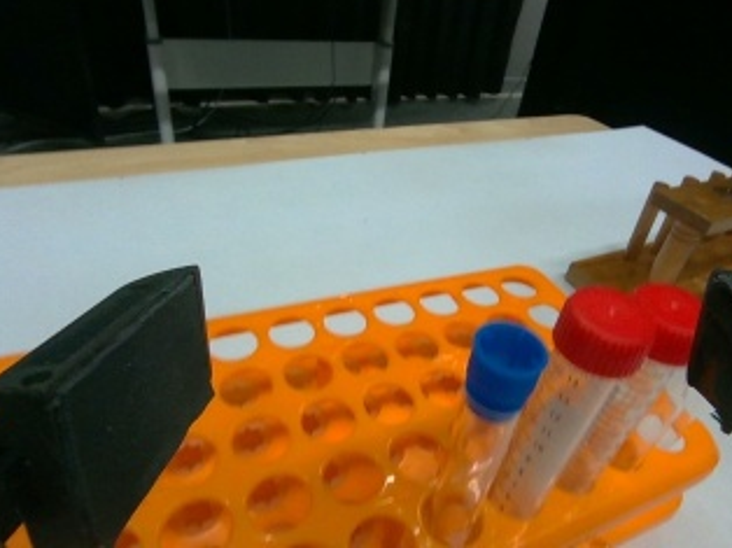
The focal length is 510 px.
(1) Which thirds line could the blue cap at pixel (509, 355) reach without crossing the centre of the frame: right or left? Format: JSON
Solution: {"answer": "right"}
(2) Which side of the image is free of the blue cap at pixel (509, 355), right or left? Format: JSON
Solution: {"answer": "left"}
